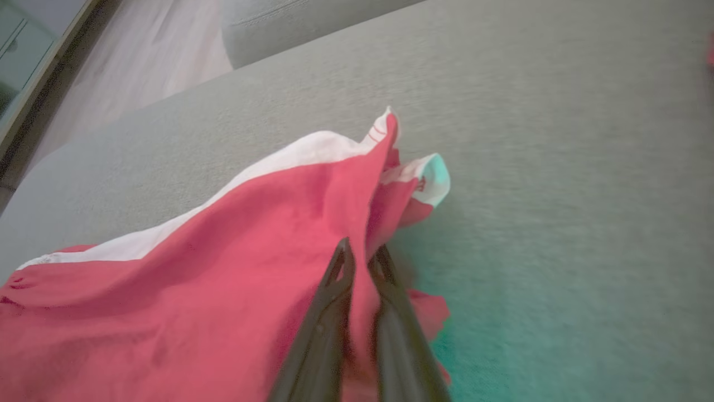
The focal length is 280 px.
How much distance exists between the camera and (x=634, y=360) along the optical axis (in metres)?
0.09

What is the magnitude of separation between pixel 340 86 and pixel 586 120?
149 millimetres

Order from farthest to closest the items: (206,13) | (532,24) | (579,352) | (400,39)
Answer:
(206,13) > (400,39) > (532,24) > (579,352)

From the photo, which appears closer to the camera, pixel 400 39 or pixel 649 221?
pixel 649 221

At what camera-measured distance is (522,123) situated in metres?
0.14

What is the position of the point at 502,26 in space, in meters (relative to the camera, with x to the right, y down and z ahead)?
(0.091, -0.124, 0.169)

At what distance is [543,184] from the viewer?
125mm

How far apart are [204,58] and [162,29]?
68.8 centimetres

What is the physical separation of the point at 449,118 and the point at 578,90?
0.208ft

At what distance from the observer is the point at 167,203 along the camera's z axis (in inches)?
8.72

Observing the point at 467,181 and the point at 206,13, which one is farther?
the point at 206,13

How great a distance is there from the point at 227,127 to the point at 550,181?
0.771 ft

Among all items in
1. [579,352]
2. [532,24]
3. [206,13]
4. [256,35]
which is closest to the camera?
[579,352]

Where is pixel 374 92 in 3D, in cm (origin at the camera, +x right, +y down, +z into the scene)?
(1.1, -8.7, 18.2)

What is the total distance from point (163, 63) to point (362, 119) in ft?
5.37

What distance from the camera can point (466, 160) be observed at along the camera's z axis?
0.14 m

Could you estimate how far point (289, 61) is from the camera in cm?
23.9

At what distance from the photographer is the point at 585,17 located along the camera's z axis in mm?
150

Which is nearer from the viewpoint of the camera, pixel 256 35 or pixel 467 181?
pixel 467 181

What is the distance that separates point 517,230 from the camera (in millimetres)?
122

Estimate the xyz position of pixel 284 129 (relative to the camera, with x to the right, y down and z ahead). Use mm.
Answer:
(-54, -69, 201)

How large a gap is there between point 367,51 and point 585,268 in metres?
0.20

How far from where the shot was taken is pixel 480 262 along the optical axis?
4.83 inches
